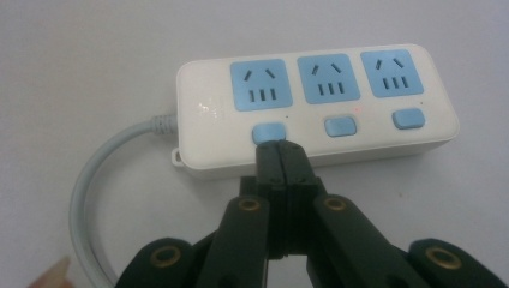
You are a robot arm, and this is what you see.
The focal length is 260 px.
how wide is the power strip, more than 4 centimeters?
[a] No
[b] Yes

[b] Yes

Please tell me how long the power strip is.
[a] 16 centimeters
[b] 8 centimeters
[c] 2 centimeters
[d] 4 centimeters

[a] 16 centimeters

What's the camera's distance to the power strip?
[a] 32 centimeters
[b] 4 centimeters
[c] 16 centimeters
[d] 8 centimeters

[c] 16 centimeters

